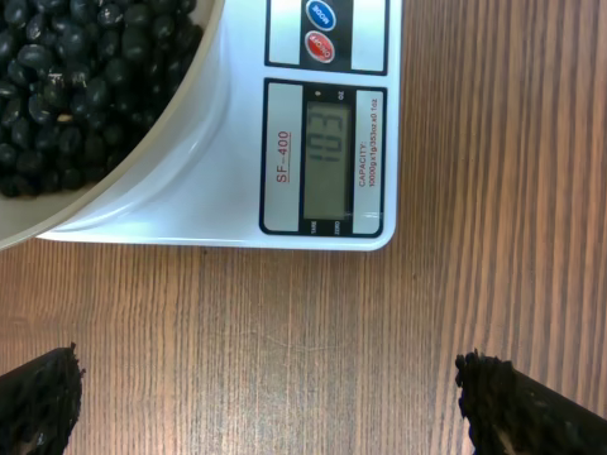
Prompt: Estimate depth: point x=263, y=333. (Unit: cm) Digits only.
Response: 19.8

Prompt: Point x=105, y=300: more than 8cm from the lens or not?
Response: Yes.

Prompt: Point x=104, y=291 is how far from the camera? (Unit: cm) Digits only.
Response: 19.4

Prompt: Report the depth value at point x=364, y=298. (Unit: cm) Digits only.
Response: 20.1

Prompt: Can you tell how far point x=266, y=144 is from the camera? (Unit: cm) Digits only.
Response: 17.7

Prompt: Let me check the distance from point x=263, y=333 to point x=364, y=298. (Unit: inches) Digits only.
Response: 2.0

